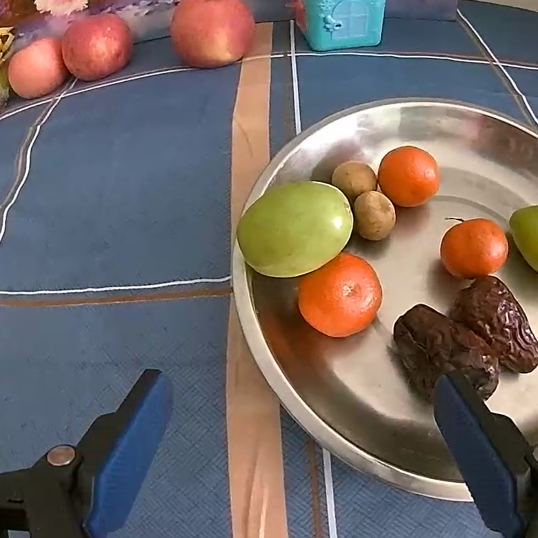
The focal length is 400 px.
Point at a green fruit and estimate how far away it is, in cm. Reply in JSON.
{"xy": [296, 226], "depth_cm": 15.7}
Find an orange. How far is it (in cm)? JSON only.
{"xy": [339, 296], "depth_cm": 17.2}
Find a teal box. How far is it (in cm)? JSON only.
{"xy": [339, 2], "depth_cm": 27.8}
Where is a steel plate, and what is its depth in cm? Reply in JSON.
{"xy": [346, 392], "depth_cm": 17.5}
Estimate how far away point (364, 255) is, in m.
0.215
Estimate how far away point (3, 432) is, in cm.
16.9
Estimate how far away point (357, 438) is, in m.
0.144
